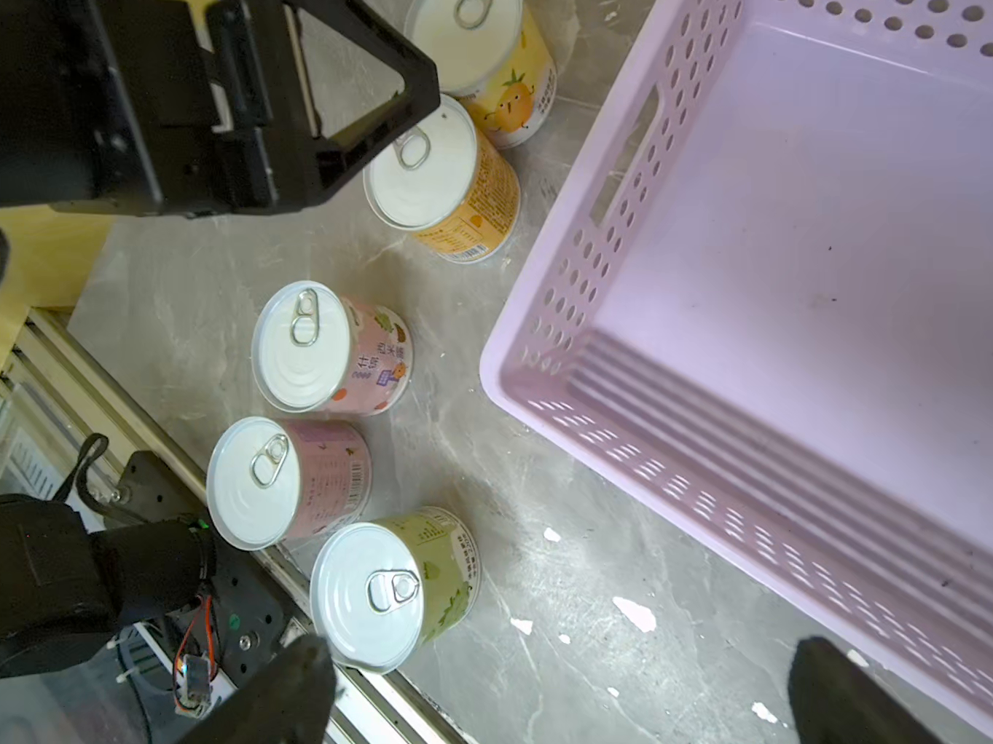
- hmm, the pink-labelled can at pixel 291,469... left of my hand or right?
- Left, that's it.
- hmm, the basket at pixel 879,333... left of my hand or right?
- Right, that's it.
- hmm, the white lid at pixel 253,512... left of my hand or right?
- Left, that's it.
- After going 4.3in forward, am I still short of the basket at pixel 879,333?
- yes
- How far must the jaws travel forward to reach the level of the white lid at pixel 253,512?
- The white lid at pixel 253,512: 16.8cm.
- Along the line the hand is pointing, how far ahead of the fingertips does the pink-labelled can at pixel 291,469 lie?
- About 17.6cm.
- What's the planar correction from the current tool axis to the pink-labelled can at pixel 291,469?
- Go 15.5cm to the left and 8.6cm down.
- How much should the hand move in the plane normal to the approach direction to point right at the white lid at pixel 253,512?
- You'd move 18.1cm to the left and 11.0cm down.
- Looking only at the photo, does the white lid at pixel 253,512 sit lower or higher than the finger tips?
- The white lid at pixel 253,512 is higher in the photo.
